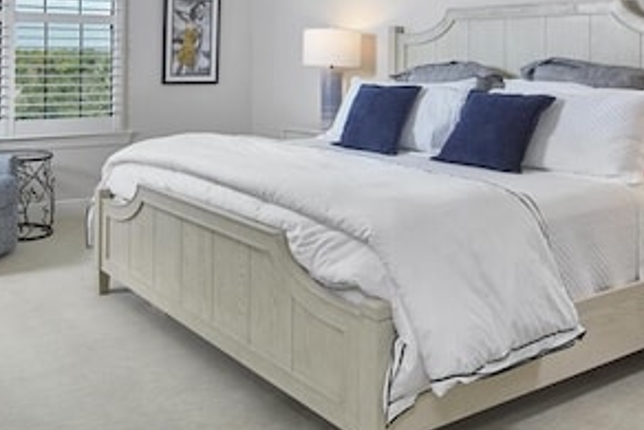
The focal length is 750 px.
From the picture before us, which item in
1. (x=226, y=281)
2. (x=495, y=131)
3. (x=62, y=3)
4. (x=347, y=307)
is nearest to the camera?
(x=347, y=307)

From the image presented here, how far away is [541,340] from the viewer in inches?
102

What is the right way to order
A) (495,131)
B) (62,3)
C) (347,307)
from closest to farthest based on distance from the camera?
(347,307) < (495,131) < (62,3)

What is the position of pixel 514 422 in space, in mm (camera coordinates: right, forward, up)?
(662, 2880, -715)

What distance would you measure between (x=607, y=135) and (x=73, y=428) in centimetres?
247

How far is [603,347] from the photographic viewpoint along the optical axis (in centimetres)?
310

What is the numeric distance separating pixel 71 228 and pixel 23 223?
0.35 m

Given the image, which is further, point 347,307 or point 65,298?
point 65,298

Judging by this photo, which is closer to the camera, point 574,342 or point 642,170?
point 574,342

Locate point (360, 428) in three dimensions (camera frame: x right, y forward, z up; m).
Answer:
(0.10, 2.35, -0.62)

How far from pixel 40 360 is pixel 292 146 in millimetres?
1580

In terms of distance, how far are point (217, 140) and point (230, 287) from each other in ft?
3.36

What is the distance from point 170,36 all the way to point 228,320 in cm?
368

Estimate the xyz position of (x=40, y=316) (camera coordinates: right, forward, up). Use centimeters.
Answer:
(-138, 359, -50)

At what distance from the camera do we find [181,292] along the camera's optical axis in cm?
322

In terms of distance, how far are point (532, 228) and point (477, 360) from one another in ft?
1.88

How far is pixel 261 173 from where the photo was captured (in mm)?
2902

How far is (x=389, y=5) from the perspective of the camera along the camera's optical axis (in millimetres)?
5240

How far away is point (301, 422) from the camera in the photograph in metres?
2.75

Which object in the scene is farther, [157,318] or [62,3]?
[62,3]

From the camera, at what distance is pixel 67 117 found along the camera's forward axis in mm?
5509

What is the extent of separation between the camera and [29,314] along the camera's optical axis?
3610 millimetres

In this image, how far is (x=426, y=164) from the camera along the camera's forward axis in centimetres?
360
